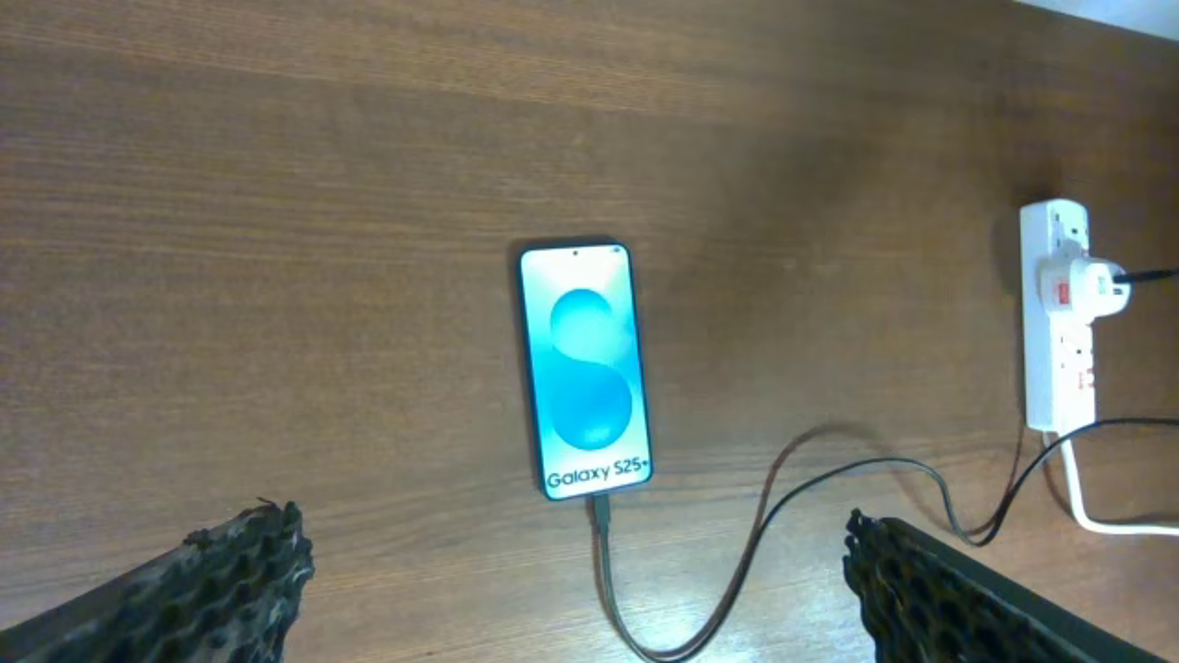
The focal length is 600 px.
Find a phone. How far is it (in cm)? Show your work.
Pixel: (586, 389)
Opposite edges: (571, 246), (598, 490)
Size in the image = √((598 − 571)² + (490 − 246)²) = 245 px
Physical size ≈ 15.6 cm
Depth = focal length × physical size ÷ size in the image = 600 × 15.6 ÷ 245 = 38.2 cm
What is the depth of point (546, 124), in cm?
38.8
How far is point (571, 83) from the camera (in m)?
0.396
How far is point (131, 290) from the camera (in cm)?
30.5
